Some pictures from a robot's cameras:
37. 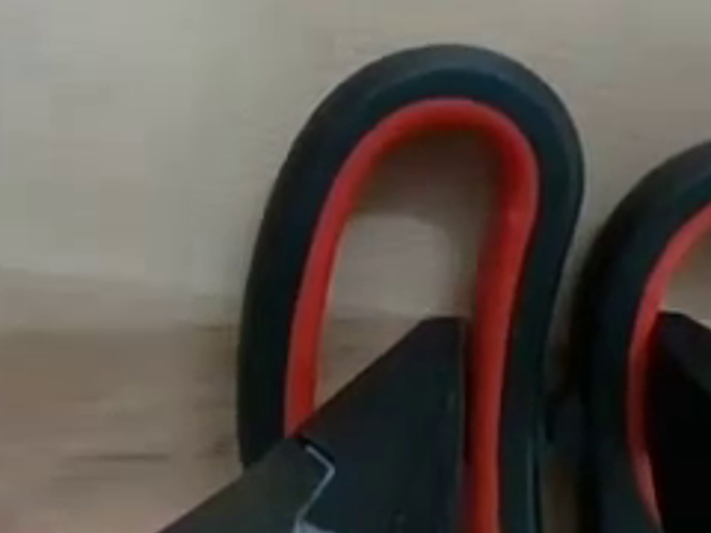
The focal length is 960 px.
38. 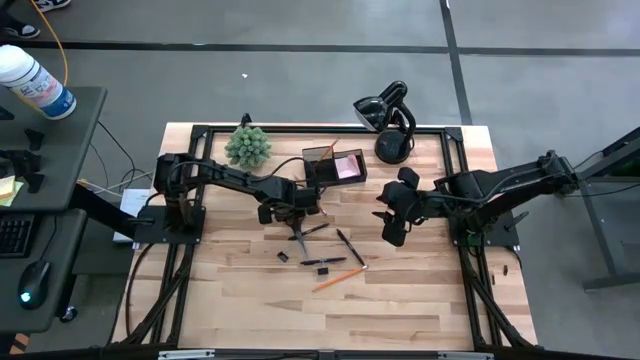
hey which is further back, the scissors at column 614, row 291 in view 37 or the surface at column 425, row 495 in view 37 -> the scissors at column 614, row 291 in view 37
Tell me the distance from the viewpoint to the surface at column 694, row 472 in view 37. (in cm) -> 8.3 centimetres
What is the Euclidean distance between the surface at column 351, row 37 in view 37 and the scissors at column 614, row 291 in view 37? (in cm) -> 3.8 centimetres
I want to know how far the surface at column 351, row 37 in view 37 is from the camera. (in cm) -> 10.1 centimetres
